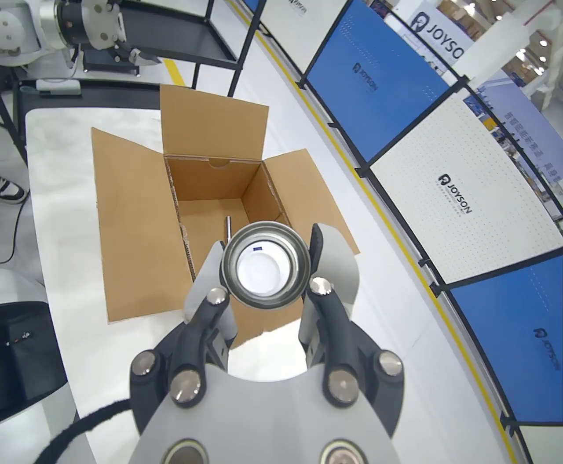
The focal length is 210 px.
<question>how far away is the small metal can at (266, 260) from the camera in this shot</question>
<answer>9.8cm.</answer>
<question>width check, the small metal can at (266, 260) vs 7cm: is it wider</question>
<answer>No.</answer>
